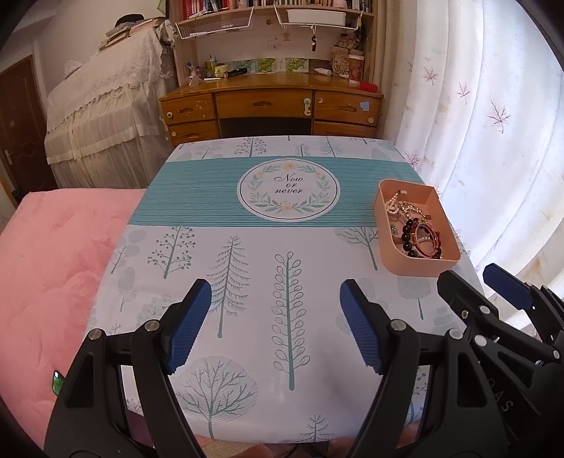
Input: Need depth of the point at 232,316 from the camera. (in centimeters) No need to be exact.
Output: I'd estimate 25 centimeters.
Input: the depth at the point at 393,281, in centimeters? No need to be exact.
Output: Approximately 27 centimeters.
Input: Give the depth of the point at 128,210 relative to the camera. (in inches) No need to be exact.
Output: That's 23 inches.
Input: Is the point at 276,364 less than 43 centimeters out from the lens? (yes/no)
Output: Yes
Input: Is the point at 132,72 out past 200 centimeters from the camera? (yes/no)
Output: No
